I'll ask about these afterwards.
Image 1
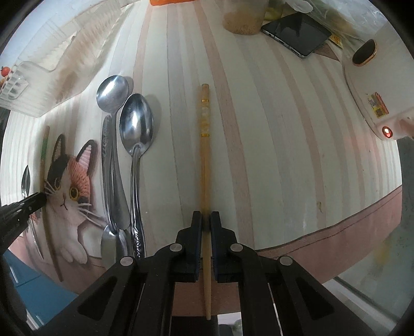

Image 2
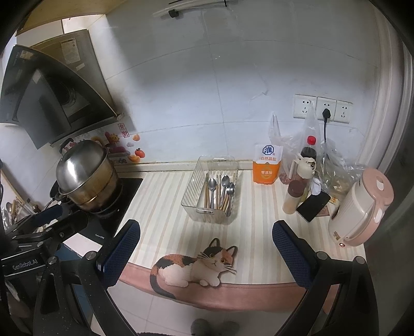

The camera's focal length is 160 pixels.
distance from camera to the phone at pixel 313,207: 48.1cm
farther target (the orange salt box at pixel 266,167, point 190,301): the orange salt box at pixel 266,167
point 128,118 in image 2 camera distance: 61.6cm
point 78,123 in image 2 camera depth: 55.4cm
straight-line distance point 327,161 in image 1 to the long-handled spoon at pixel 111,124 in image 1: 22.1cm
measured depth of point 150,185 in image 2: 73.8cm
